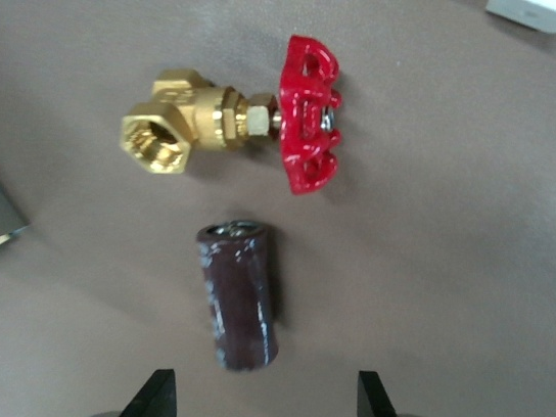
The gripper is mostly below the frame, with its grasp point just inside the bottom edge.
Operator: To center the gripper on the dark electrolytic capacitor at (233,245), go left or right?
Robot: left
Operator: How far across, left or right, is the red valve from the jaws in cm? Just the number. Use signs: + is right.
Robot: 1.6
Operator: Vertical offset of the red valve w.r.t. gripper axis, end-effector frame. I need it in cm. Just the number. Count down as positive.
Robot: -11.1
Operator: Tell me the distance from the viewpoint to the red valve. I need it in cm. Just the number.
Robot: 11.7
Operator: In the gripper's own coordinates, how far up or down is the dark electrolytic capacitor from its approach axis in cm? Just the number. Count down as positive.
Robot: -6.4
